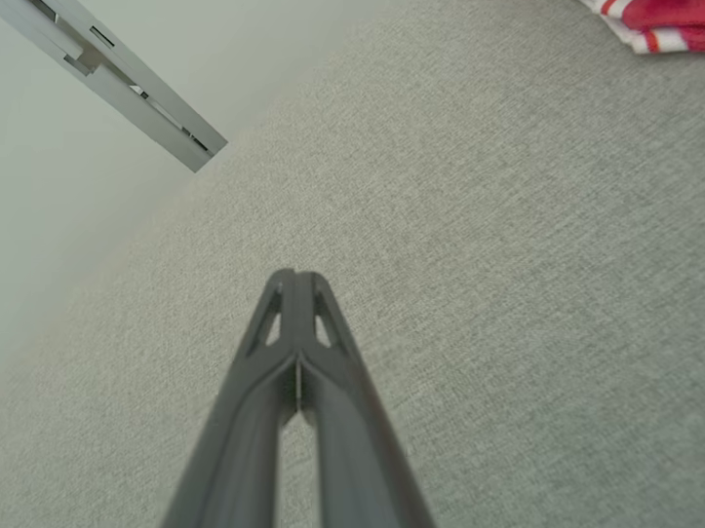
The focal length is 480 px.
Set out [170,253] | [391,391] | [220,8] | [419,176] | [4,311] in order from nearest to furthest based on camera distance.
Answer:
1. [391,391]
2. [419,176]
3. [170,253]
4. [220,8]
5. [4,311]

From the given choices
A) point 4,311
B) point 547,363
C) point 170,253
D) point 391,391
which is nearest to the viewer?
point 547,363

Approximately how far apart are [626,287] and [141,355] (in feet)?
0.85

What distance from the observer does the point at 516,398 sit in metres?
0.16

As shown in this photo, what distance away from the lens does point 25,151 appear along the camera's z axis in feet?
1.58

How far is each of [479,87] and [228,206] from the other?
0.587ft

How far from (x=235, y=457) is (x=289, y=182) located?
9.76 inches

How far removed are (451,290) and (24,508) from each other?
304mm

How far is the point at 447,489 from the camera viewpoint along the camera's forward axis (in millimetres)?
159

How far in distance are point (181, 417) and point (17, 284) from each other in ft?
1.61

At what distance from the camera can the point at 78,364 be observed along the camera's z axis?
0.34 m

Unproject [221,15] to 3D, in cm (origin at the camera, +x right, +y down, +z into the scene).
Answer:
(-13.4, -25.9, 47.7)

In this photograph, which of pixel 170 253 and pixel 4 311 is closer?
pixel 170 253

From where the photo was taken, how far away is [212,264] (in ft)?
0.98

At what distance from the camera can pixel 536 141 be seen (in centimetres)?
20.4

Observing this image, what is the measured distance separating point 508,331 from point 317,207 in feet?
0.42

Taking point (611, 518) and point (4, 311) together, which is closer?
point (611, 518)

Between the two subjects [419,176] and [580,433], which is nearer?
[580,433]

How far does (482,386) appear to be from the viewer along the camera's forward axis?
16.8cm

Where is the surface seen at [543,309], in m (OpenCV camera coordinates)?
(0.062, 0.015, 0.169)

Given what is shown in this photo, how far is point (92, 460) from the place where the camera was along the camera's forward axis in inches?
10.50

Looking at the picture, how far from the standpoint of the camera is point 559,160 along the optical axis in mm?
193

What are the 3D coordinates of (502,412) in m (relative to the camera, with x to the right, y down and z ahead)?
(0.046, 0.046, 0.161)
